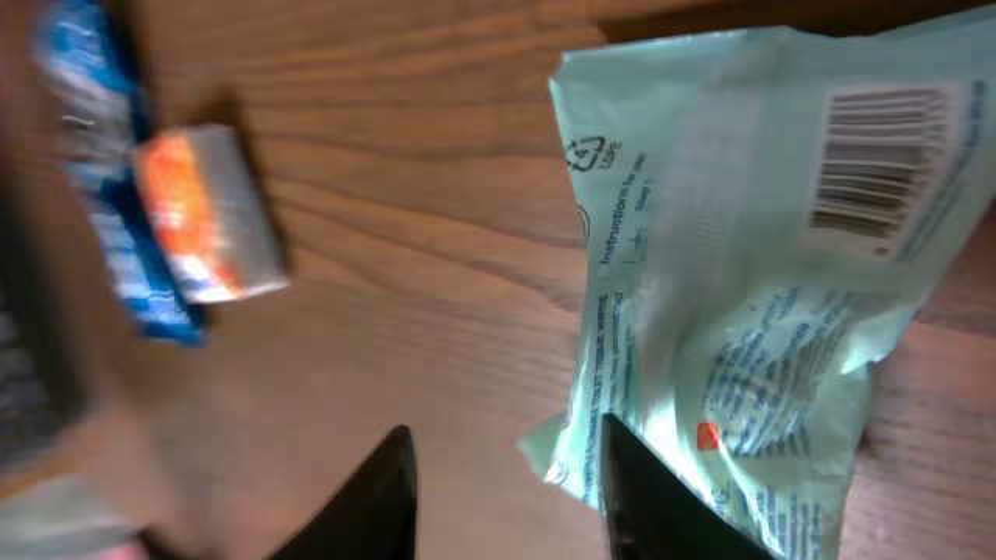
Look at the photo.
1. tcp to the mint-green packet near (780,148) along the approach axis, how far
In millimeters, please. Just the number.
24
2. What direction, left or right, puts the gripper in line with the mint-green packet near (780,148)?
right
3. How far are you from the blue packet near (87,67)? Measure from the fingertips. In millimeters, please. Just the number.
267
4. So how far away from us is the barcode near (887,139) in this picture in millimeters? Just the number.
87
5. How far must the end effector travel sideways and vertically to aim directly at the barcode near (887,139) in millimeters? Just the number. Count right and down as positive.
[68, -57]
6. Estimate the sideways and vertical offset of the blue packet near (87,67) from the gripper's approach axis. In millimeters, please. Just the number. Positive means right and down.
[-189, -64]
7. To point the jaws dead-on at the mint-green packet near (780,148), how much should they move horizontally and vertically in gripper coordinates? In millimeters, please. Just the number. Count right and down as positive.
[54, -54]
